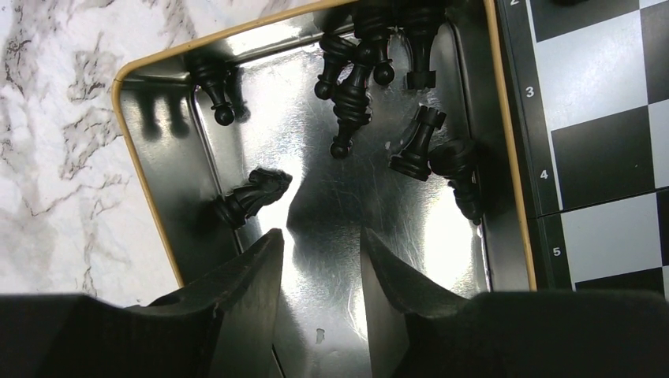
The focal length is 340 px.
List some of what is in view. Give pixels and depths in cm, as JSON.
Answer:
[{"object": "gold tin", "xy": [151, 198], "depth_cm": 11.4}]

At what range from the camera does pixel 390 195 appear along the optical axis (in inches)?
6.04

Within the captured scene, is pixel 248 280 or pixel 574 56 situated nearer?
pixel 248 280

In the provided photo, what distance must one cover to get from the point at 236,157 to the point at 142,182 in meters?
0.050

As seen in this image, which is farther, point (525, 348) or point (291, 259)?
point (291, 259)

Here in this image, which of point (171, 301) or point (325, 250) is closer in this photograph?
point (171, 301)

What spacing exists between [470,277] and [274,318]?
9.4 centimetres

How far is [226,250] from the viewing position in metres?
0.157

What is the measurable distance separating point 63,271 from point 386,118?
0.198 meters

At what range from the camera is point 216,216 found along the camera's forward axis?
0.503ft

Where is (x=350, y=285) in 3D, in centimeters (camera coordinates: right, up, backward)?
(0.6, -4.6, -16.9)

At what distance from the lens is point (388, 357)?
6.9 cm

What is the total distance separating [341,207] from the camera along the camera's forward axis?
6.21 inches

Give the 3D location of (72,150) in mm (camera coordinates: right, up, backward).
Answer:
(-133, 22, -169)

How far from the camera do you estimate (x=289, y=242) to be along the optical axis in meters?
0.166

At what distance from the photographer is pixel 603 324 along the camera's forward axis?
0.032 m

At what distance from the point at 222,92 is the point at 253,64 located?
0.019m

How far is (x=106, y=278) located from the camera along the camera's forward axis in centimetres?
18.9
